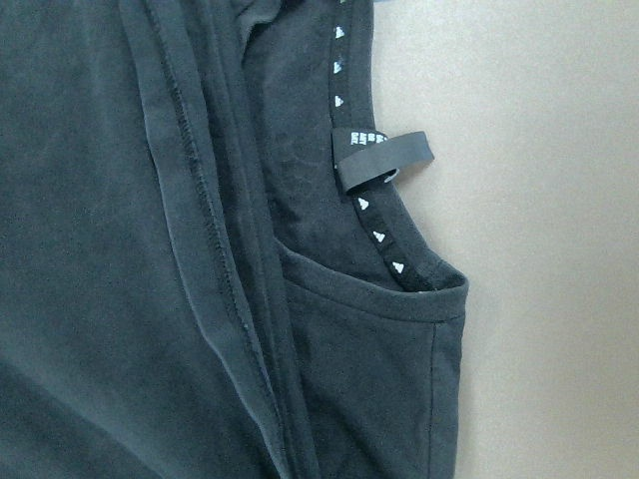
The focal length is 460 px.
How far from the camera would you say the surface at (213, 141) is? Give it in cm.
24.2 centimeters.
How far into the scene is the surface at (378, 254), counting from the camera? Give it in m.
0.242 meters.
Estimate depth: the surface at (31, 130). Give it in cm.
25.4 centimeters.
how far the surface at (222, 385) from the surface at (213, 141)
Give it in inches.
4.9 inches.
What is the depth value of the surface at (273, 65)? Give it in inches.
10.1 inches.
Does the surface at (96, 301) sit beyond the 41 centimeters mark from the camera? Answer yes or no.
No.
